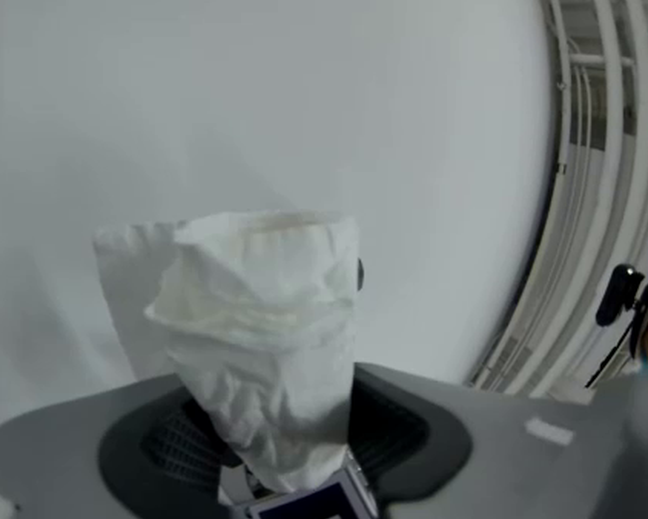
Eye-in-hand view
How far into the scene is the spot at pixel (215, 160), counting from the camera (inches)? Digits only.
7.5

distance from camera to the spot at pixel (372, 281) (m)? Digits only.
0.381

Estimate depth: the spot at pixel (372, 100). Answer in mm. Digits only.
253

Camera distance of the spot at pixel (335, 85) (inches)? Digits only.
8.7

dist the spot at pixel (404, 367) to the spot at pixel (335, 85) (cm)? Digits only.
68.2

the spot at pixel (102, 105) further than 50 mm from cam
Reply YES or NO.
YES

